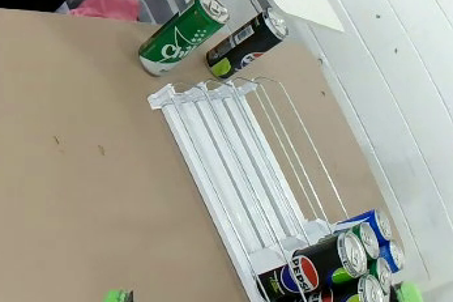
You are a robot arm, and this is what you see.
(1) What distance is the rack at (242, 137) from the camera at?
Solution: 0.729 metres
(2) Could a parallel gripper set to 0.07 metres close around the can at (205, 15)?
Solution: yes
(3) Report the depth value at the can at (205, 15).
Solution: 0.560 metres
